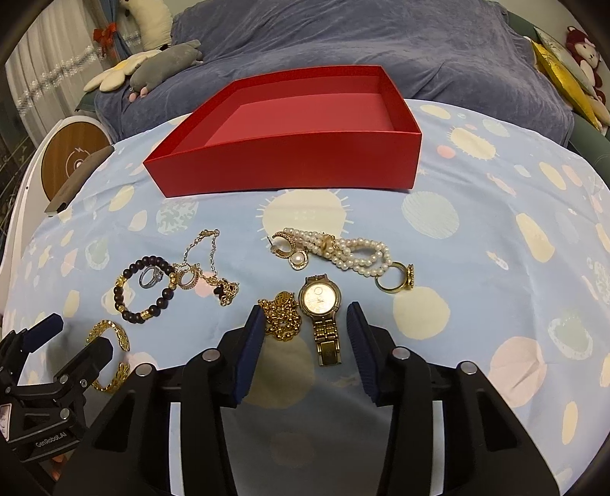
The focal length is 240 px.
camera depth of the empty red box at (289, 160) - 164 mm
nearer of the point at (299, 85) and the gold watch at (322, 310) - the gold watch at (322, 310)
farther item, the point at (225, 136) vs the point at (405, 75) - the point at (405, 75)
the point at (251, 91) depth from viewpoint - 321 mm
farther object (the point at (300, 440) | the point at (343, 338)) - the point at (343, 338)
the empty red box at (289, 160) / the gold watch at (322, 310) distance - 108 mm
